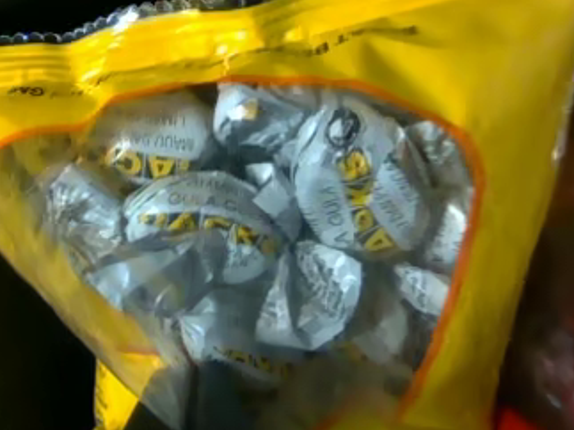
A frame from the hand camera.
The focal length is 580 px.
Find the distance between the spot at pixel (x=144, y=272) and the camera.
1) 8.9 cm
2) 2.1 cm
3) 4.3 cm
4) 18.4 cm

1)

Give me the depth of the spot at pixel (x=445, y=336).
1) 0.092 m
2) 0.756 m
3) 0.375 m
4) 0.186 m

1)

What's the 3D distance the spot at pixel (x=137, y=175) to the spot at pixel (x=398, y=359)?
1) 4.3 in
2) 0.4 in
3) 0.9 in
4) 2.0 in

4)

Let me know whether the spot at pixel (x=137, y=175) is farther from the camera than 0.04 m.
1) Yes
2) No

1)

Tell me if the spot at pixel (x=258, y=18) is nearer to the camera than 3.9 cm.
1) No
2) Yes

1)

